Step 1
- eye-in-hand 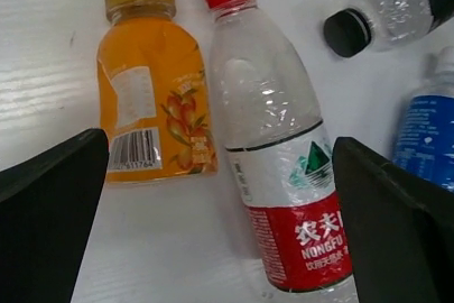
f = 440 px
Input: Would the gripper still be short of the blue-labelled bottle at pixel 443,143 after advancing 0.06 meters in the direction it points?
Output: yes
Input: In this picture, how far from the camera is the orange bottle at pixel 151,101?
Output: roughly 0.213 meters
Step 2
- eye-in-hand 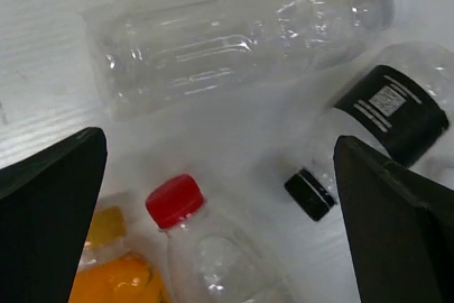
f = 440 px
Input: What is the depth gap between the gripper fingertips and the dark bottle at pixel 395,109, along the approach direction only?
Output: roughly 0.076 meters
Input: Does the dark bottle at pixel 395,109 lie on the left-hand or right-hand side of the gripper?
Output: right
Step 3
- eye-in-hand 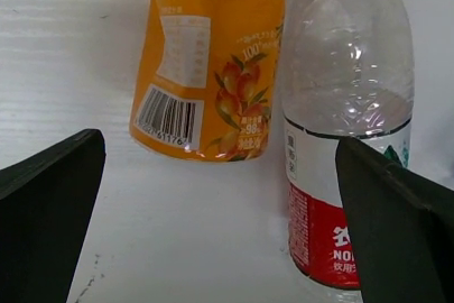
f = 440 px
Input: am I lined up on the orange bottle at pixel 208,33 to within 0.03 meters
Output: yes
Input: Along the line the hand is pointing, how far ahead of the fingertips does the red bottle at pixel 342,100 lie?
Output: roughly 0.040 meters
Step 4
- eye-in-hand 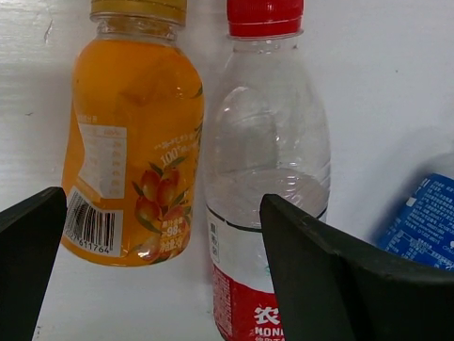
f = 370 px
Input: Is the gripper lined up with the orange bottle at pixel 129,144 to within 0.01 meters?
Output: no
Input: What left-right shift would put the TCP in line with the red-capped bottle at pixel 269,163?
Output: right by 0.048 meters
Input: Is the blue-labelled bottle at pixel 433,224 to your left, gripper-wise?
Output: no
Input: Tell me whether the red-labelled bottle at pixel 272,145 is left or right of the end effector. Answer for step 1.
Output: right
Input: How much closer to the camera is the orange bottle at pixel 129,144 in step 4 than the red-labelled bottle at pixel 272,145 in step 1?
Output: 0.109 meters
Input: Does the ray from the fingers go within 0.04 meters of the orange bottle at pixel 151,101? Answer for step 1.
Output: no
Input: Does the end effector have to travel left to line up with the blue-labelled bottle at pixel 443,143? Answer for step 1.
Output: no
